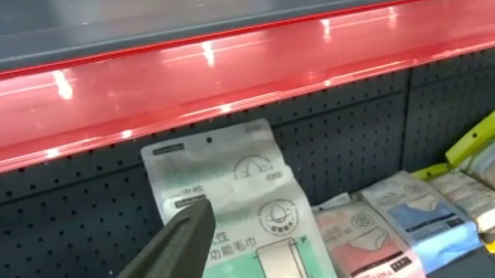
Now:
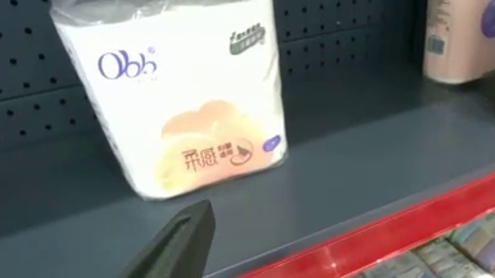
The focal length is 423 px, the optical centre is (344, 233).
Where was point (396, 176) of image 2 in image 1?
out of view
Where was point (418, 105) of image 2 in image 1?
out of view
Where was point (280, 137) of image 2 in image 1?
out of view
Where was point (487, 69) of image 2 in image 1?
out of view
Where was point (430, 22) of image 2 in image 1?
out of view
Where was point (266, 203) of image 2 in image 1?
out of view
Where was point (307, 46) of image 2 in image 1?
out of view
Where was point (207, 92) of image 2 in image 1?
out of view
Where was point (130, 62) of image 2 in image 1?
out of view
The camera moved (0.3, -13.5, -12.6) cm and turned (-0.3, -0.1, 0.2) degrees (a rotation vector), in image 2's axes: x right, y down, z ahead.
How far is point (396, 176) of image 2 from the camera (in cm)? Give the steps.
In image 1: out of view, so can't triangulate
Estimated depth ≈ 42.0 cm
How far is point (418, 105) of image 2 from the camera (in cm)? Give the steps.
In image 1: out of view, so can't triangulate
Estimated depth ≈ 53.5 cm
